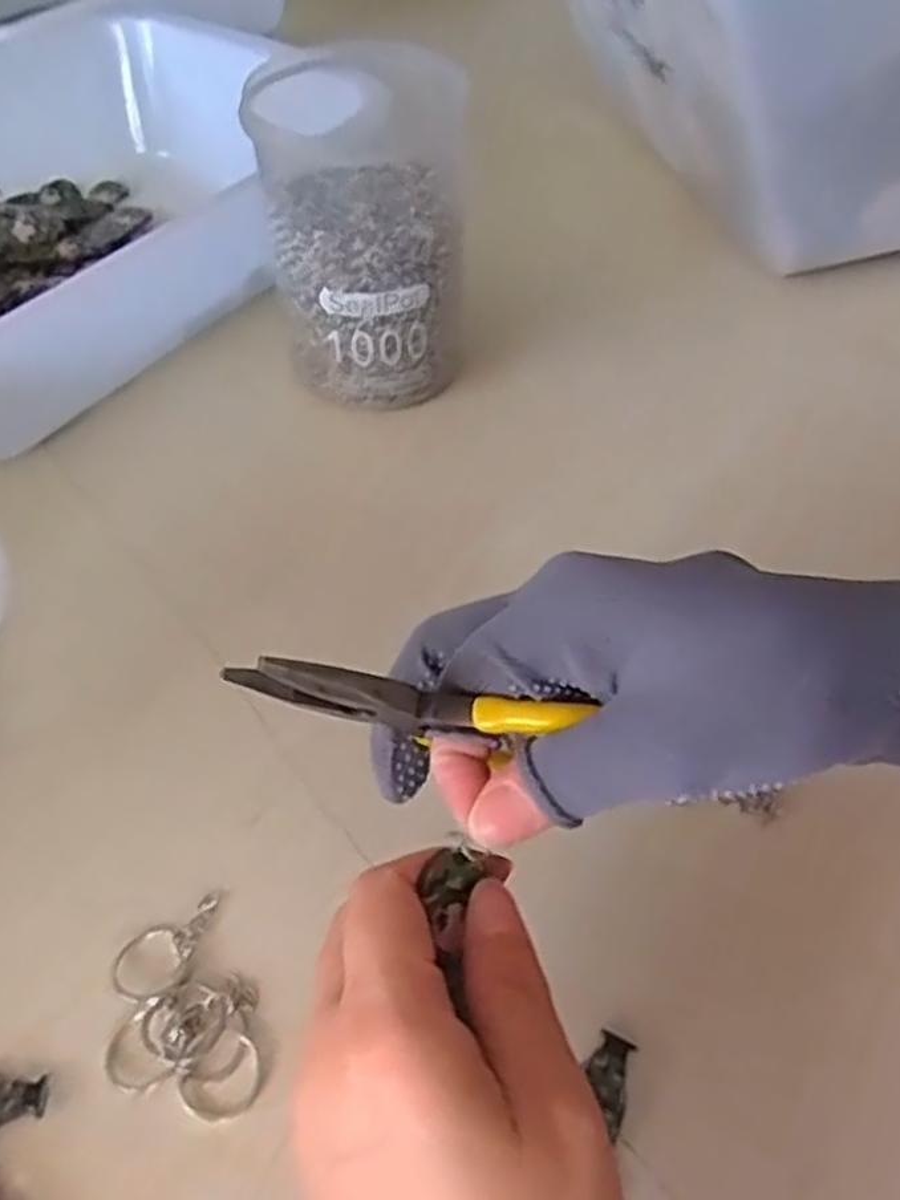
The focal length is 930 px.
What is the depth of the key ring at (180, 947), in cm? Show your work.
Edge pixels: (110, 972), (217, 910)
Physical span ≈ 3.9 cm
Span in the image = √((217 - 110)² + (972 - 910)²) = 124 px
Distance from the camera = focal length · physical span / span in the image = 930 · 3.9 / 124 = 29.2 cm
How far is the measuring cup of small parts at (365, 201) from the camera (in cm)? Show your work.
Edge pixels: (358, 39), (344, 403)
Physical span ≈ 16.8 cm
Span in the image = √((358 - 344)² + (403 - 39)²) = 364 px
Distance from the camera = focal length · physical span / span in the image = 930 · 16.8 / 364 = 42.9 cm
